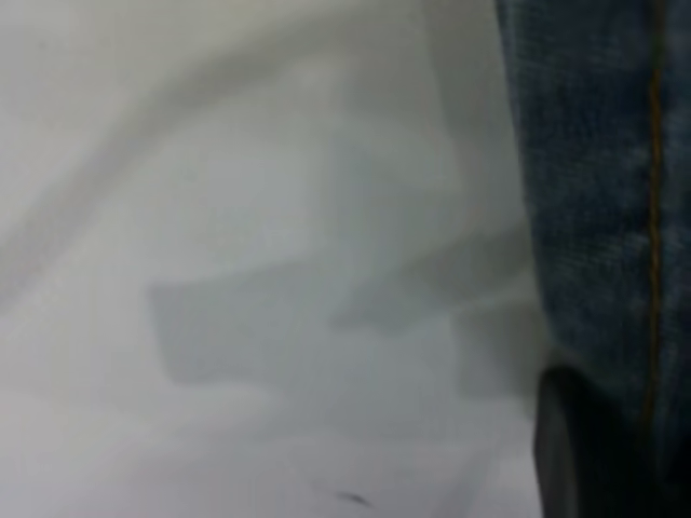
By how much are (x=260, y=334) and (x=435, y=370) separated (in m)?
0.04

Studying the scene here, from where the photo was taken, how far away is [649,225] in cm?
10.9

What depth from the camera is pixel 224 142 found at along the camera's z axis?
0.12 metres

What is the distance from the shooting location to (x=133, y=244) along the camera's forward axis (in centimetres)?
13.2

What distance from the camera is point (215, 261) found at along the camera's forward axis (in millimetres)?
130

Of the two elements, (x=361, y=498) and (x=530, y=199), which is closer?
(x=530, y=199)

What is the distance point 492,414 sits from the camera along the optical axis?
138 mm

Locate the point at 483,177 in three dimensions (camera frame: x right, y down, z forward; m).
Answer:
(0.022, -0.015, 0.113)

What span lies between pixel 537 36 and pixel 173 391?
0.10m

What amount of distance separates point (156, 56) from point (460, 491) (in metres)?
0.11

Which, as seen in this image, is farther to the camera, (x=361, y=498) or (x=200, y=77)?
(x=361, y=498)

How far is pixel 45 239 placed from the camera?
0.13 meters

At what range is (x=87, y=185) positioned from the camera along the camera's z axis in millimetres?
127

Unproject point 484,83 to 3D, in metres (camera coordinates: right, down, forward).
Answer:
(0.021, -0.029, 0.106)

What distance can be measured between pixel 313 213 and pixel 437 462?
0.210 ft

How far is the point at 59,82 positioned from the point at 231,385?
6.9 centimetres

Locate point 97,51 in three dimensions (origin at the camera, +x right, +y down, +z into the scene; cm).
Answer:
(-4.3, -3.7, 11.4)

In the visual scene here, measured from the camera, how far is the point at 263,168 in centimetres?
11.9

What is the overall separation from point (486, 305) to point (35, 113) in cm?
9.0

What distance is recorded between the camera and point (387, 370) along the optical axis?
0.447 ft
